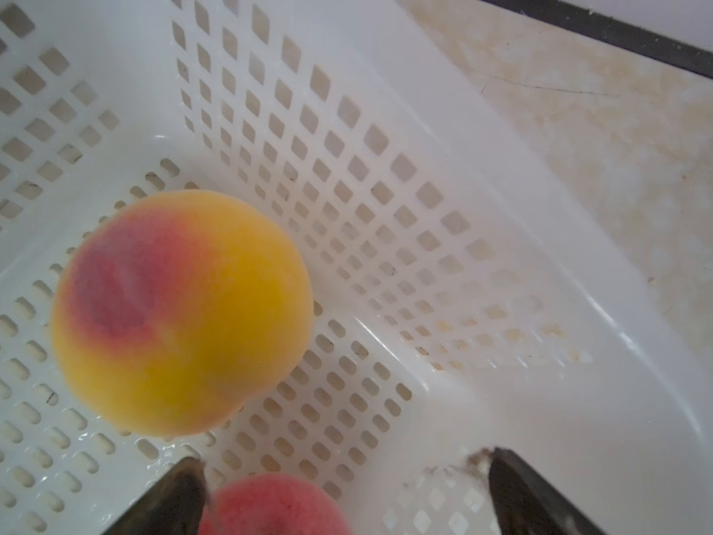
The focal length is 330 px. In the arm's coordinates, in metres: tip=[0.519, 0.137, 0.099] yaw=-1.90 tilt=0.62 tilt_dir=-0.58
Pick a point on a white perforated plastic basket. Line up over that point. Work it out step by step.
White perforated plastic basket: at (492, 333)
Spot straight below the gripper: (322, 413)
Error right in the image: about 0.053 m
Error up in the image: about 0.038 m
Image right, in the arm's axes = (cos(yaw), sin(yaw)) = (cos(-1.90), sin(-1.90)) = (-0.323, -0.946)
Image up, in the arm's axes = (-sin(yaw), cos(yaw)) = (0.946, -0.323)
Move = error right * image right + error up * image up = 0.053 * (-0.323, -0.946) + 0.038 * (0.946, -0.323) = (0.019, -0.062) m
New position = tip + move = (0.519, 0.137) + (0.019, -0.062) = (0.538, 0.075) m
Length of the move = sqrt(0.019^2 + (-0.062)^2) = 0.065 m
Lined up already (within 0.02 m)? 0.065 >= 0.02, so no
